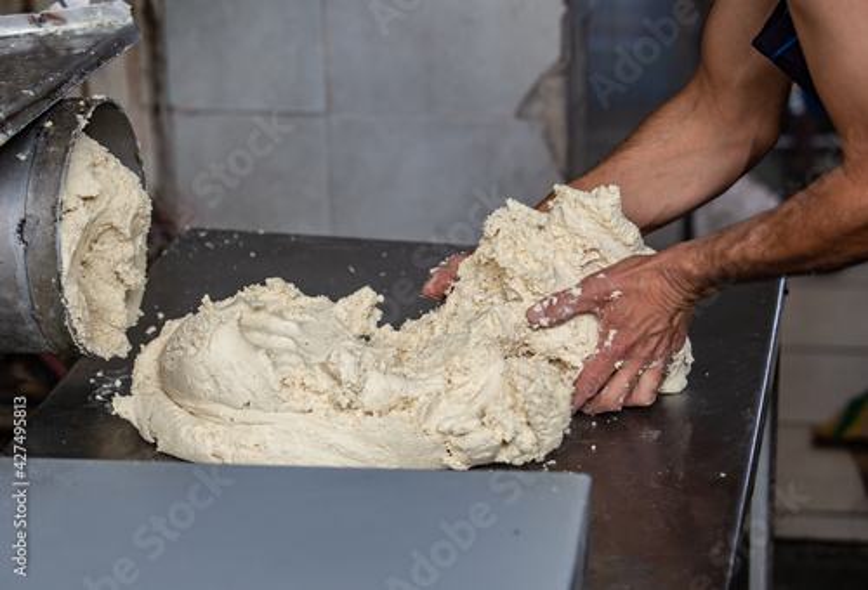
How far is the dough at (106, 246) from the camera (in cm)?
169.2
